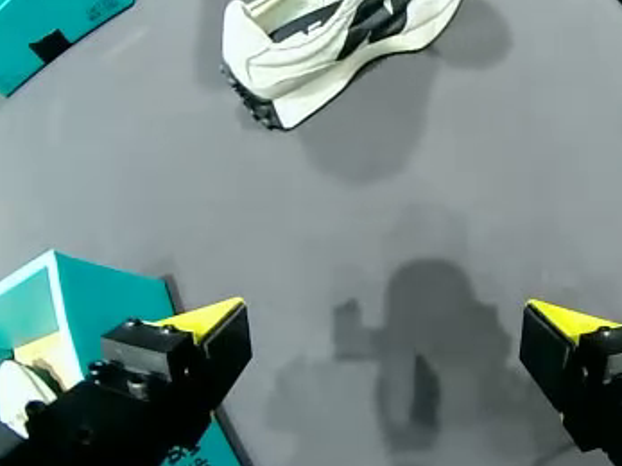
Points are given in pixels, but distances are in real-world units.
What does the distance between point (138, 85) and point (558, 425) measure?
0.552m

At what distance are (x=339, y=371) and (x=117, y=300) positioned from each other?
180mm

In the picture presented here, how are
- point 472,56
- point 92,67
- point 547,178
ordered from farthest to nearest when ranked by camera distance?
point 92,67 → point 472,56 → point 547,178

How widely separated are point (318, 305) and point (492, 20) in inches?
13.49

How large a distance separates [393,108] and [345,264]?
0.487 feet

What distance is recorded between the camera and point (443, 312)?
0.935 feet

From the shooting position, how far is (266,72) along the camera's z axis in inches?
11.10

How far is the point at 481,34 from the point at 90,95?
19.02 inches

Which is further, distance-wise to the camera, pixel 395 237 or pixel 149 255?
pixel 149 255

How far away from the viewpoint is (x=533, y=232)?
0.921 ft

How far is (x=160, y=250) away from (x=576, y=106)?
1.412 ft

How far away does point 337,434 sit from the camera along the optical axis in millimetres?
282

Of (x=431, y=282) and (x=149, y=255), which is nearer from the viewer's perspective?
(x=431, y=282)

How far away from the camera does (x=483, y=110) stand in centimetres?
31.1

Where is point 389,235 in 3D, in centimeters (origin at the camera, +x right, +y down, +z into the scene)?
(6.4, 0.2, 30.6)

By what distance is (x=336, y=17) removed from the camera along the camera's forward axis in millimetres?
264

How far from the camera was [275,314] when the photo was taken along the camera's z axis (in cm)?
31.3

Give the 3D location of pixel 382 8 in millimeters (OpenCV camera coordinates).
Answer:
(54, -192, 281)

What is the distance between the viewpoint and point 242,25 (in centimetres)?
25.0

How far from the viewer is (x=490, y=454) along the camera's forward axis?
252 mm

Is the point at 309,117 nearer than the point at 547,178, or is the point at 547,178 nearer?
the point at 547,178

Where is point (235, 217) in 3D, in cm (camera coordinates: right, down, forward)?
(-6.8, -1.2, 33.7)

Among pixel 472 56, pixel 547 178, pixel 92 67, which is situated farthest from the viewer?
pixel 92 67
